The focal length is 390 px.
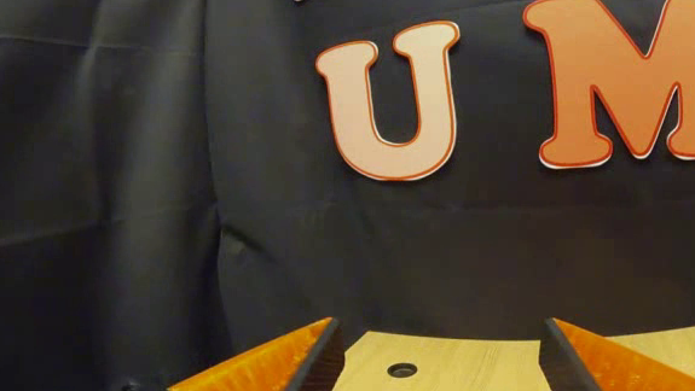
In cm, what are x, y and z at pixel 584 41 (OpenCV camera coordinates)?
(34.5, -26.2, 45.3)

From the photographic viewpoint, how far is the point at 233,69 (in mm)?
801

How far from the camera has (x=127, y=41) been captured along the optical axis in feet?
2.182

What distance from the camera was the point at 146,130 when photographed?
0.723 metres

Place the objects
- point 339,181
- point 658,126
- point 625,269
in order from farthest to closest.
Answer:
point 339,181 → point 625,269 → point 658,126

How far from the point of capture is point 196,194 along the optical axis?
81.9 centimetres

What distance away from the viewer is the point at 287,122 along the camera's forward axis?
0.769 m

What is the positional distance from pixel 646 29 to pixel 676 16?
0.062 meters

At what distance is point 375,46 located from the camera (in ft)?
2.132

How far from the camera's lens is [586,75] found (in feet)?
1.529

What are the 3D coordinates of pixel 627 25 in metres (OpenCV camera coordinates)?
(0.409, -0.289, 0.412)

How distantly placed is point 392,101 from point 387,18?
17.7cm

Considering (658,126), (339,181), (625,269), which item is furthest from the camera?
(339,181)

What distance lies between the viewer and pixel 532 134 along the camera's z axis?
54.7cm

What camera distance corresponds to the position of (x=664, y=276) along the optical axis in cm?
48.9

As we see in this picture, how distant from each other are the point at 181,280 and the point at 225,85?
0.489 meters

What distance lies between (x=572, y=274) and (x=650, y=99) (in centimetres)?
36.6

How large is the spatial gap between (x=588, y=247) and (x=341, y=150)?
0.486 meters

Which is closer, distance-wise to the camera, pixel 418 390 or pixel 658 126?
pixel 658 126

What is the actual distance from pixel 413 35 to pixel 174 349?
2.808ft

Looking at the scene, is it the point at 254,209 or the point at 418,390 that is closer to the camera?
the point at 418,390

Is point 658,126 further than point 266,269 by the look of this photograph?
No

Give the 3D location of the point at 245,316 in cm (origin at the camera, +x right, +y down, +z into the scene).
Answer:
(-24.7, 31.8, 84.2)
